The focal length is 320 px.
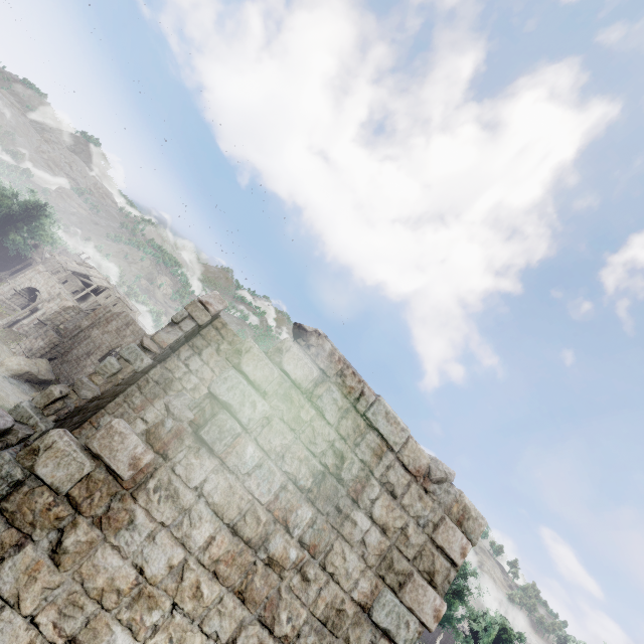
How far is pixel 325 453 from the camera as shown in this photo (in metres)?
4.26

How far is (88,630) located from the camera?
314 centimetres

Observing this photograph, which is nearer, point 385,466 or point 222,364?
point 385,466

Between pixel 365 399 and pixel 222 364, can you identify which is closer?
pixel 365 399

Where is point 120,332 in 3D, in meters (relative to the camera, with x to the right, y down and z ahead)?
(-23.71, 1.24, 37.84)

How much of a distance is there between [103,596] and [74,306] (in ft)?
154

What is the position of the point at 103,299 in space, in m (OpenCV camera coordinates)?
(-35.68, -3.69, 52.50)

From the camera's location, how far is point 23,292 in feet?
131

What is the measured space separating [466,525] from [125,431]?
4.88 m

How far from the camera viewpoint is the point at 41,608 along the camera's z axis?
3.05m

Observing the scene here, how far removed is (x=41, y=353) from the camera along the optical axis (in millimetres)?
34312

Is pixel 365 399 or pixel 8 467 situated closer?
pixel 8 467

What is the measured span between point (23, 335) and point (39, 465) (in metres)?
46.0

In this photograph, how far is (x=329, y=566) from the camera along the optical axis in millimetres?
4047

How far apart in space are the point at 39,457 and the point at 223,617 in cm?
260

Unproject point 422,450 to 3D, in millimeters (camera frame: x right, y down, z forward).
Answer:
(1496, 1917, 4812)

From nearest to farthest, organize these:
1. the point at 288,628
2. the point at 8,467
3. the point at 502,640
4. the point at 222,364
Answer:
the point at 8,467
the point at 288,628
the point at 222,364
the point at 502,640

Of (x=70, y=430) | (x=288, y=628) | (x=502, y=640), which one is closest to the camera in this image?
(x=288, y=628)

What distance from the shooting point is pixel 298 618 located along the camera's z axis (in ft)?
12.5

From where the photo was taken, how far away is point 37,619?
303cm

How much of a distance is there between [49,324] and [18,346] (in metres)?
5.78

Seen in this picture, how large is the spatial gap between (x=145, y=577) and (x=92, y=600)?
0.47 metres

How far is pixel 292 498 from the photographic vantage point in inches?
158
